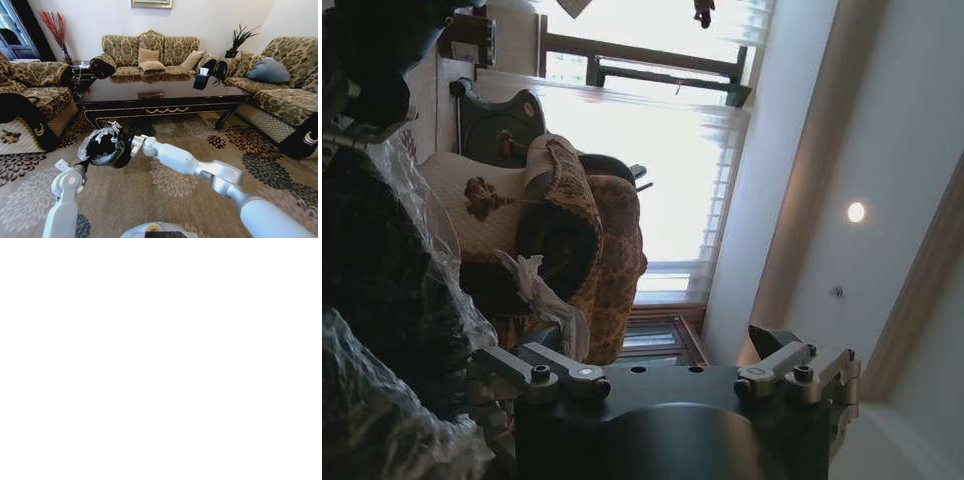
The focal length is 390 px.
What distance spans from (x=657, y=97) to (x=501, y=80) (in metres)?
1.21

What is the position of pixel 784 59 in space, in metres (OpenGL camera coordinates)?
(1.098, 1.389, -2.937)

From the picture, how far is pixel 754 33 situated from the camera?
3.08 meters

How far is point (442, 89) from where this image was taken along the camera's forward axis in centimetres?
202.1

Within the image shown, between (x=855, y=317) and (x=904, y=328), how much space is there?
0.30 meters

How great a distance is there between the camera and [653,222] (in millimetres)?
3678

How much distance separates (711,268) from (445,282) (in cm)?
386.4

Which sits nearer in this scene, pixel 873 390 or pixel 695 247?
pixel 873 390

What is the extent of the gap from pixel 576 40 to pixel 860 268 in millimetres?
2550

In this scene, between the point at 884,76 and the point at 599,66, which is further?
the point at 599,66

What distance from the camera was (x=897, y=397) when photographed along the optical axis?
230.5cm

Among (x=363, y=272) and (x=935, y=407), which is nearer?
(x=363, y=272)

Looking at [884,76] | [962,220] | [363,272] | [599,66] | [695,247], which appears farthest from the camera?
[695,247]

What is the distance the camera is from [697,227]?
3.80 meters

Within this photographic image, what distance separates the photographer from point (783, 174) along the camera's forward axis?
291.0cm

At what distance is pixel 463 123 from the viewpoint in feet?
8.00

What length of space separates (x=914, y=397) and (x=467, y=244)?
2.49m

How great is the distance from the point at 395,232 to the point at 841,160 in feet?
9.13

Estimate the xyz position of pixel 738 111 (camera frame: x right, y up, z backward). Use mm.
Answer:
(869, 1141, -3383)

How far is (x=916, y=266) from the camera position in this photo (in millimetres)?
1974

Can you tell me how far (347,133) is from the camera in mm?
236

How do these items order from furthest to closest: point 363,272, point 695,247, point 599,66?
point 695,247
point 599,66
point 363,272

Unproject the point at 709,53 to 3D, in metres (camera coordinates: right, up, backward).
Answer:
(0.578, 1.560, -3.202)
